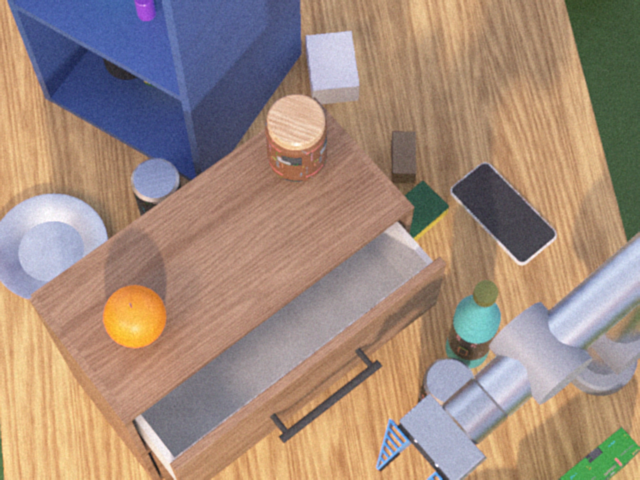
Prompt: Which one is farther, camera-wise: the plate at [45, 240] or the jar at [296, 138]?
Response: The plate

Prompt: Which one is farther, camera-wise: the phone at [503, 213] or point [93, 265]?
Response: The phone at [503, 213]

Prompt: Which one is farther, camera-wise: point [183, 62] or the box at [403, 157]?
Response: The box at [403, 157]

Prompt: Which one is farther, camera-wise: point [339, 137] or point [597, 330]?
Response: Point [339, 137]

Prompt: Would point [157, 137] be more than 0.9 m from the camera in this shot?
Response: Yes

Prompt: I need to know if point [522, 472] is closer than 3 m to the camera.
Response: Yes

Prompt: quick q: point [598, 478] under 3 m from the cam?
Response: Yes

